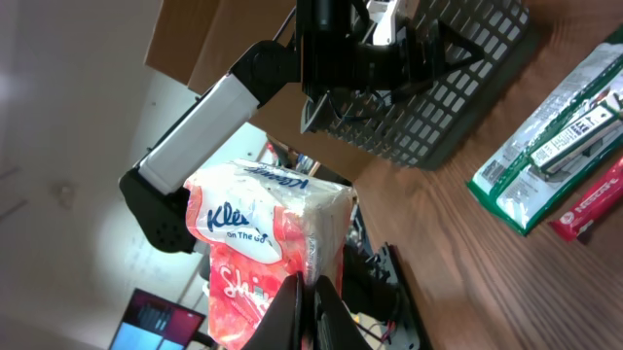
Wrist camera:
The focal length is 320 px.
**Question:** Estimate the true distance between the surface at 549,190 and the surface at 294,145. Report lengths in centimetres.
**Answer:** 70.0cm.

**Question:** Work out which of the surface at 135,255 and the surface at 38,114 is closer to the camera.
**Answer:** The surface at 38,114.

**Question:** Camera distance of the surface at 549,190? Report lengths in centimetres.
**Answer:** 38.4cm.

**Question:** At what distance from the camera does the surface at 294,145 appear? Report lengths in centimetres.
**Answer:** 98.6cm.

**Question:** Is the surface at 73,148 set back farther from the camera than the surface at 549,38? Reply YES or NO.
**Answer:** YES.

